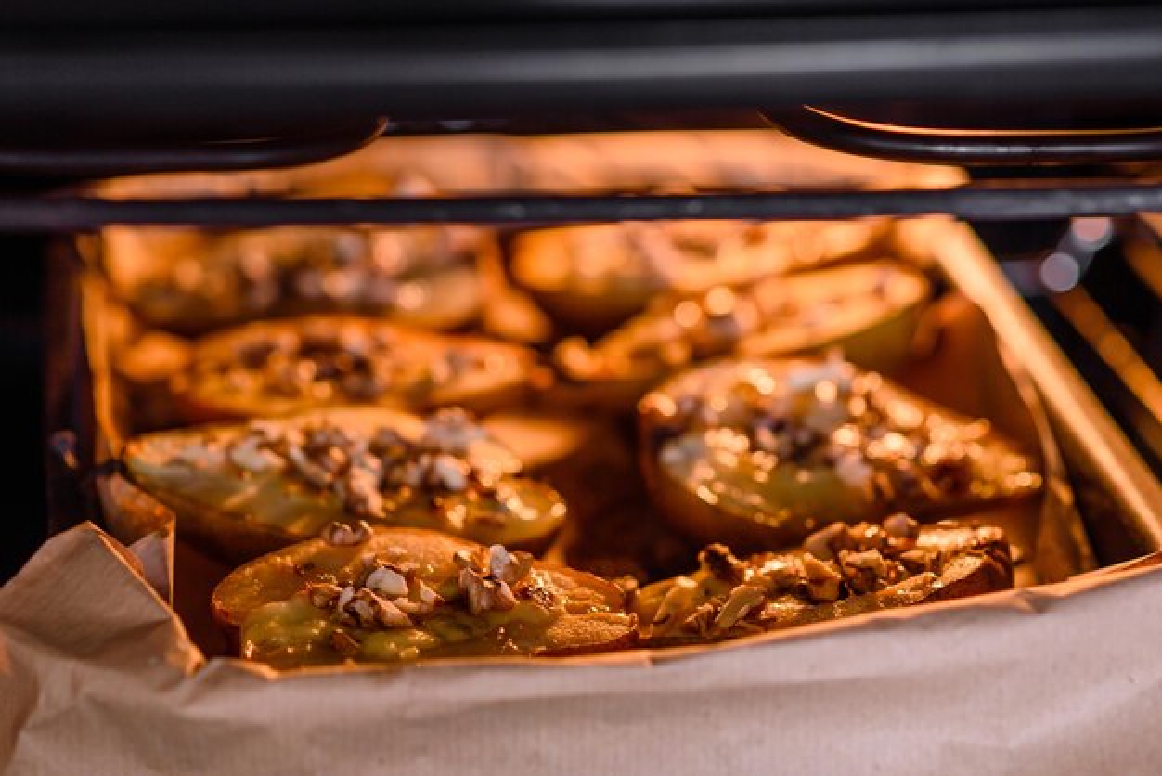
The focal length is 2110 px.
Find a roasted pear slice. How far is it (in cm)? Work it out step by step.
Pixel: (340, 478)
Opposite edges: (129, 474), (559, 496)
Size in the image = √((559 − 129)² + (496 − 474)²) = 431 px
Real size ≈ 9.0 cm
Distance from the camera = focal length × real size / size in the image = 2110 × 9.0 / 431 = 44.1 cm
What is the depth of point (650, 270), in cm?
55.6
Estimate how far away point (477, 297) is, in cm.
55.9
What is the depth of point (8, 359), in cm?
61.1
